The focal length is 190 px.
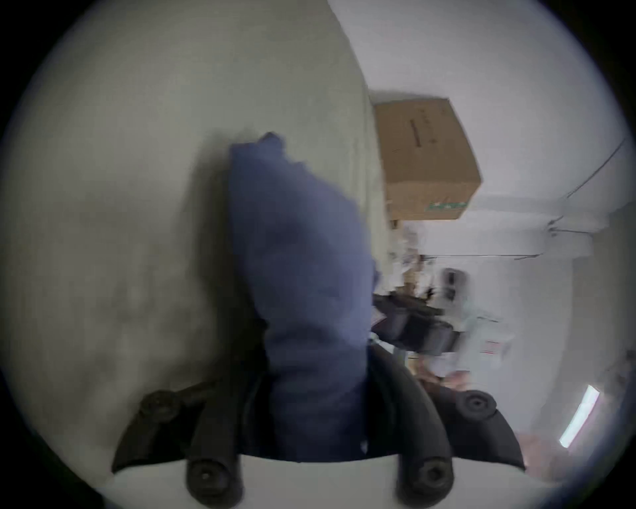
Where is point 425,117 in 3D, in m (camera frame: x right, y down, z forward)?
(0.582, -0.754, 0.736)

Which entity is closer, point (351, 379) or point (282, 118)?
point (351, 379)

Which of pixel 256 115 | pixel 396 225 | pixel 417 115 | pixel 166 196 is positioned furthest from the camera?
pixel 396 225

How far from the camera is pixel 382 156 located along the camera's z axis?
0.811 meters

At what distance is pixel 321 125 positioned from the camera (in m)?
0.159

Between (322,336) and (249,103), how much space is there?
11.6cm

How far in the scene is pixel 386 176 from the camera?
79.4 centimetres

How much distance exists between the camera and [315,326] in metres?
0.063

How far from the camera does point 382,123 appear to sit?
0.834m

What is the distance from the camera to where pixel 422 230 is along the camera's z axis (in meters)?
1.386

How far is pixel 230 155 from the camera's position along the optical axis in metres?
0.064

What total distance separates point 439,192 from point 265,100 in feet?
3.172

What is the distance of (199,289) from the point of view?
6.1cm

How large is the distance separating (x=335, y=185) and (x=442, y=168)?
80.6cm

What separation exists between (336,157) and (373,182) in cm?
28.3

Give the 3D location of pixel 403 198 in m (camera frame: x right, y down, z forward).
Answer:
(0.453, -0.305, 0.912)

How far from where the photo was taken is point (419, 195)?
2.790 feet

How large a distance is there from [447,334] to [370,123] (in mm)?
686

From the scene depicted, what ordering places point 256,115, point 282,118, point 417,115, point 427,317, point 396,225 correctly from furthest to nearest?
point 396,225, point 417,115, point 427,317, point 282,118, point 256,115

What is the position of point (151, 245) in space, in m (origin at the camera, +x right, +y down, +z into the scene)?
(-0.052, -0.003, 0.043)

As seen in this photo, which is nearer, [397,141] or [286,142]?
[286,142]

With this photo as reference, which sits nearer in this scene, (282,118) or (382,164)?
(282,118)

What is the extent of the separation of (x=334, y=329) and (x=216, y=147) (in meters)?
0.086
